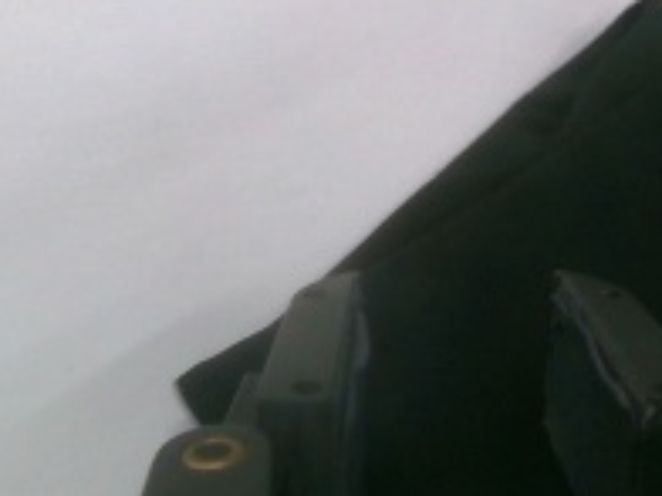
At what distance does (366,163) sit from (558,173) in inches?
1.49

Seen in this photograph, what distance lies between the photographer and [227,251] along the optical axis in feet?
0.443

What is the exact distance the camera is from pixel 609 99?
147 mm

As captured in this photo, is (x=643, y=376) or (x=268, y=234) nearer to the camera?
(x=643, y=376)

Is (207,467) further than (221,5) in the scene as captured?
No

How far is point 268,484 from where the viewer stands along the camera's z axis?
0.063 metres

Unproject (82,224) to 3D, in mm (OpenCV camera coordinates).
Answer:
(-45, -4, 137)

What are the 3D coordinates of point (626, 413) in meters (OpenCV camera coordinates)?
(0.029, 0.016, 0.070)

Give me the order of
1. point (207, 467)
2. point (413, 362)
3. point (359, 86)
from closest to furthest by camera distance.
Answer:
point (207, 467)
point (413, 362)
point (359, 86)

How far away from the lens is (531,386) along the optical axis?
10.0cm

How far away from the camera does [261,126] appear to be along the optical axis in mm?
151

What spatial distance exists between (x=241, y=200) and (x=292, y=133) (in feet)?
0.063

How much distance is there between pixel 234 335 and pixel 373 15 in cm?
8.5

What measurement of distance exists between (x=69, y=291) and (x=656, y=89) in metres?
0.122

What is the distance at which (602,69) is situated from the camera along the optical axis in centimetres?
15.4

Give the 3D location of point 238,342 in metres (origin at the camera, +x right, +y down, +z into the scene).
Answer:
(-0.015, 0.016, 0.125)

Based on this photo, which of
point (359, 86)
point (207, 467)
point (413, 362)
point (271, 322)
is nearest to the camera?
point (207, 467)

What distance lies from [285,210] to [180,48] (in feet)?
0.156

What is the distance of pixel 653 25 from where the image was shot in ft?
0.538

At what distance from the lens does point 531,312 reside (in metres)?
0.109

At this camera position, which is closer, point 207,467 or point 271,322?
point 207,467

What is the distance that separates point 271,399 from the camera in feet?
0.234

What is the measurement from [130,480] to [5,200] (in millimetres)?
59
